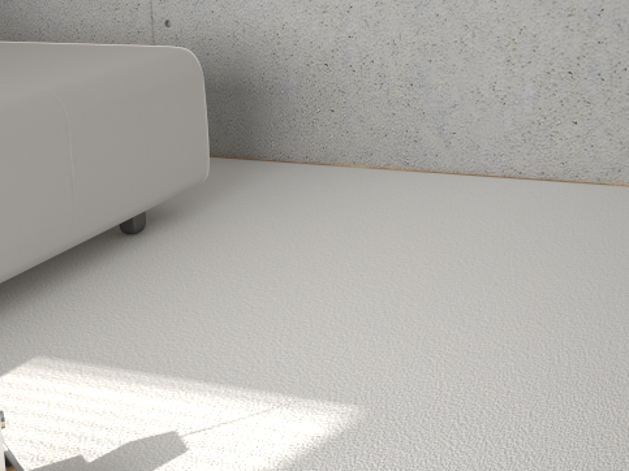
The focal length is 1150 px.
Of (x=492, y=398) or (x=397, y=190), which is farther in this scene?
(x=397, y=190)

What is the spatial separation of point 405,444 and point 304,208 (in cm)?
155

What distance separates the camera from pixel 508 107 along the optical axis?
380 cm

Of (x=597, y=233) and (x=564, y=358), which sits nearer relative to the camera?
(x=564, y=358)

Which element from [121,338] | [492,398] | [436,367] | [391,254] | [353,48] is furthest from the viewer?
[353,48]

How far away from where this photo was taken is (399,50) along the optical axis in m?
3.91

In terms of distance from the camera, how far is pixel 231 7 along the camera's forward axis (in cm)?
414

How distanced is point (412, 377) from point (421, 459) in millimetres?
337

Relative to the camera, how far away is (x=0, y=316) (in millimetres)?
2894

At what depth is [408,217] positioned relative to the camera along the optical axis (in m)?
3.49

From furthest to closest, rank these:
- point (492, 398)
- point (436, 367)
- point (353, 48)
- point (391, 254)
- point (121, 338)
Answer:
point (353, 48), point (391, 254), point (121, 338), point (436, 367), point (492, 398)

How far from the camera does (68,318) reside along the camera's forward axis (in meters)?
2.86

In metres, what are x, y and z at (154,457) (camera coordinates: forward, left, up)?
(2.18, 0.29, -0.40)

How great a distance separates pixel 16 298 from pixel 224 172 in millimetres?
1252

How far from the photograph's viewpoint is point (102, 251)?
10.9 feet

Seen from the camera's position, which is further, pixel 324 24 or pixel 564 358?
pixel 324 24

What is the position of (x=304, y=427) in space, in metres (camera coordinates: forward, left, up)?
(2.25, 0.02, -0.36)

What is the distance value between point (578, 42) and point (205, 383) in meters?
1.83

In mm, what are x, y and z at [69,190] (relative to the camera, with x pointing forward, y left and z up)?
(3011, 629, 119)

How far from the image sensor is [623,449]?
2099 mm

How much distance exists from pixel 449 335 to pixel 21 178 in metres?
1.10

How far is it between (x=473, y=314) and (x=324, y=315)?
0.35 m

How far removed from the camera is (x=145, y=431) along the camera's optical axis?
7.48 ft
